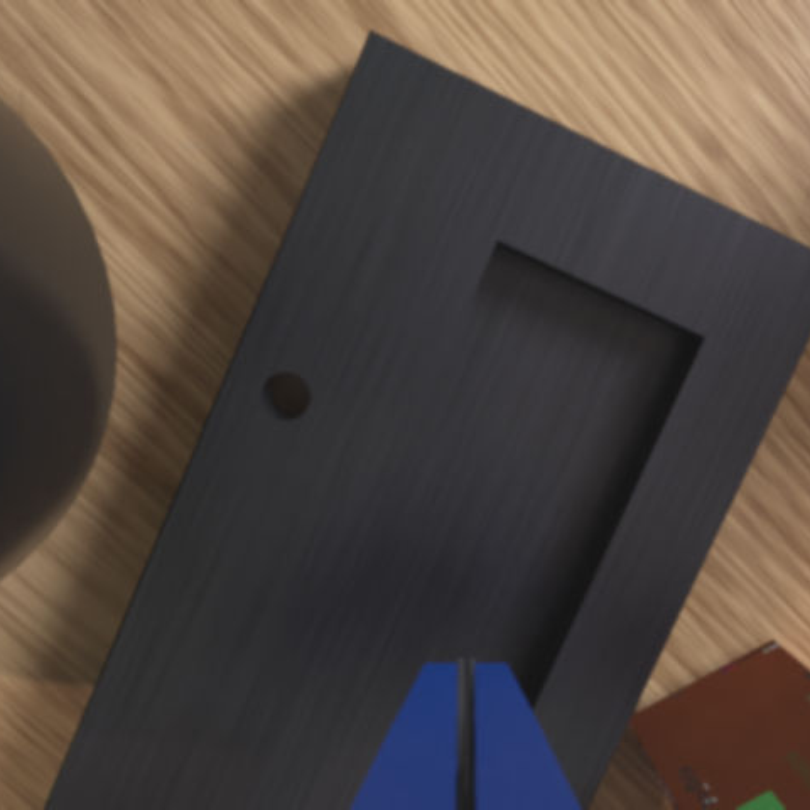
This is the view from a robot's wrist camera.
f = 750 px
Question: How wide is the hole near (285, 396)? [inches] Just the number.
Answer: 0.3

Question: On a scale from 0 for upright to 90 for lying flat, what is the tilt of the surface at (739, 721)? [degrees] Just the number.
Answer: 0

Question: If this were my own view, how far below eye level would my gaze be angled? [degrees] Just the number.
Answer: 84

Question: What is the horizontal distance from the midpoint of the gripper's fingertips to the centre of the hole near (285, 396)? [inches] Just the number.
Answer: 1.9

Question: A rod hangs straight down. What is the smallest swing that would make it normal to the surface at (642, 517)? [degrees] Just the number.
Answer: 0

